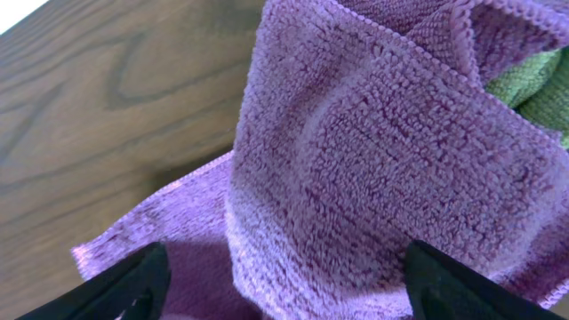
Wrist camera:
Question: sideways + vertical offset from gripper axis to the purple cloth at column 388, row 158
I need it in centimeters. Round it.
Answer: right: 4 cm, up: 3 cm

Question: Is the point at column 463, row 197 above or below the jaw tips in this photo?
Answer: above

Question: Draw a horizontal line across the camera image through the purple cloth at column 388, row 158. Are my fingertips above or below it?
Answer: below

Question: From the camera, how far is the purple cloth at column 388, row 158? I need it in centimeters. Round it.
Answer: 10 cm

